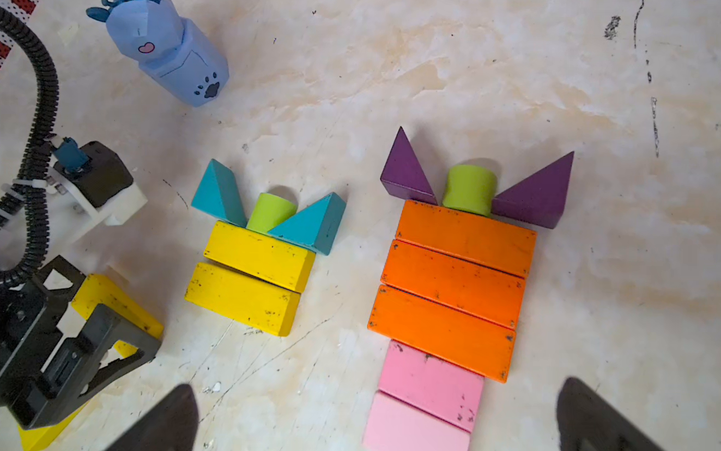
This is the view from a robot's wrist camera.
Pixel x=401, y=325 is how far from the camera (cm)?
Approximately 24.1 centimetres
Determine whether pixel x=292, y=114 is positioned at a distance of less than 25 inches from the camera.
Yes
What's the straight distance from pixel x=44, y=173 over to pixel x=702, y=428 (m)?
Approximately 0.391 metres
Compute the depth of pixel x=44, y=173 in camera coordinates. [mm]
Approximately 221 millimetres
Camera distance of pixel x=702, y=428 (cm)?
Approximately 19.5 centimetres
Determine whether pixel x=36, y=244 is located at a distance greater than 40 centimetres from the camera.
No
